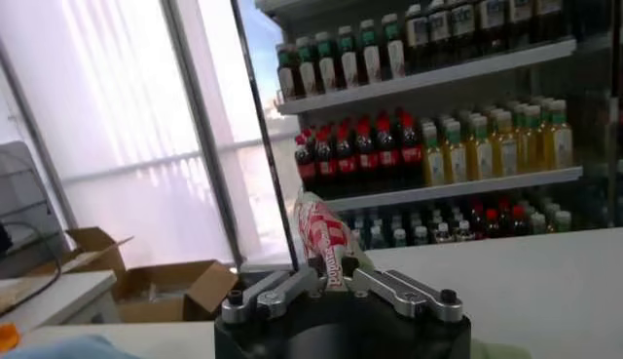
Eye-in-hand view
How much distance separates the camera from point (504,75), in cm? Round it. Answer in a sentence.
Point (504,75) lies at roughly 122 centimeters from the camera.
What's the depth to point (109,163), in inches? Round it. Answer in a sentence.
Seen from the camera, point (109,163) lies at a depth of 84 inches.
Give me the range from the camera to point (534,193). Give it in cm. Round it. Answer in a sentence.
In camera coordinates, point (534,193) has a depth of 117 centimeters.
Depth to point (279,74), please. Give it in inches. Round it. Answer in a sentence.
In this image, the depth of point (279,74) is roughly 43 inches.
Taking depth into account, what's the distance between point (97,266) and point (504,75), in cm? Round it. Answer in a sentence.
A string stretched from point (97,266) to point (504,75) would measure 246 centimeters.
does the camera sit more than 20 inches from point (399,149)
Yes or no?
Yes
